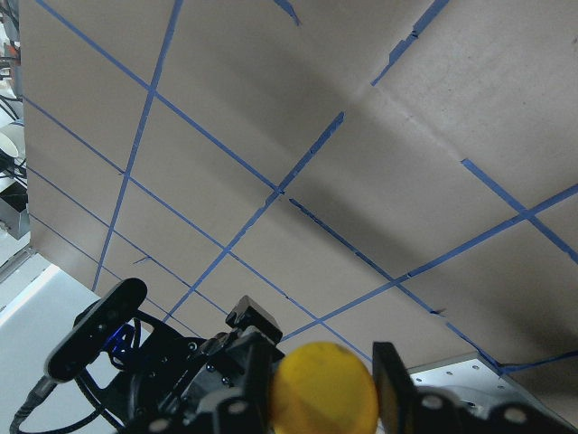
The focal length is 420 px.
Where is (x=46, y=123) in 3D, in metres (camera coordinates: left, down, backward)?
(0.474, -0.182, -0.812)

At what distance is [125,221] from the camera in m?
0.94

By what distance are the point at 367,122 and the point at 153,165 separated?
16.57 inches

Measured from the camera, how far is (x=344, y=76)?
479mm

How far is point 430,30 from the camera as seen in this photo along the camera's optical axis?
1.338 ft

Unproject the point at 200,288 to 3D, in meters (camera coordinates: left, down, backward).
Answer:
(0.218, 0.172, -1.007)

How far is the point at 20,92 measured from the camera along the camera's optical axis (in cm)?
81.9

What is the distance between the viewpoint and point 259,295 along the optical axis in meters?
0.90

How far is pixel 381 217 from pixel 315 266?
0.19 m

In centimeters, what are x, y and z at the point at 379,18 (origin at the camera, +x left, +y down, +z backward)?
(-8.9, -19.9, -42.1)

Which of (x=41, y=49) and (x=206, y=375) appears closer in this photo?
(x=206, y=375)

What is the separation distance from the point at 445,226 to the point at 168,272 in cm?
69.6

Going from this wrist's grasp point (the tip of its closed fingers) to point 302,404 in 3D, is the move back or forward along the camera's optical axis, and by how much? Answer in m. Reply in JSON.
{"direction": "back", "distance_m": 0.030}

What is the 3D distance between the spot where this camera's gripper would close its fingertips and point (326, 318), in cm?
70.7

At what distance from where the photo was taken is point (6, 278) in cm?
124.3

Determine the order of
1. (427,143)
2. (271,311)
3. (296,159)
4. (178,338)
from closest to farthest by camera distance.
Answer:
(178,338), (427,143), (296,159), (271,311)

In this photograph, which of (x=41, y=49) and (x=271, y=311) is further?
(x=271, y=311)

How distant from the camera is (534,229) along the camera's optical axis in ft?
1.66

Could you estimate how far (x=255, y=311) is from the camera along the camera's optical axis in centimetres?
27.1

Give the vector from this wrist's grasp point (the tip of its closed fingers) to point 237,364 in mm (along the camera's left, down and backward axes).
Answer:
(42, 26, -77)

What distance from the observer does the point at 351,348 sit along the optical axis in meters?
0.88

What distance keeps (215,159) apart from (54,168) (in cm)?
47.1

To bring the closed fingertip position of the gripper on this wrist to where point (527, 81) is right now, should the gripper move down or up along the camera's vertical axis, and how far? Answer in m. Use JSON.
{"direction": "up", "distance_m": 0.187}

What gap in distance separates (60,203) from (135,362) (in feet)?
2.88

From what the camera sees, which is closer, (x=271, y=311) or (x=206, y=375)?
(x=206, y=375)

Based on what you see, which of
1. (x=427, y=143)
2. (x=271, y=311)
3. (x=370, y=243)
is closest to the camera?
(x=427, y=143)

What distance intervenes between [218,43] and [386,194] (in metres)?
0.29
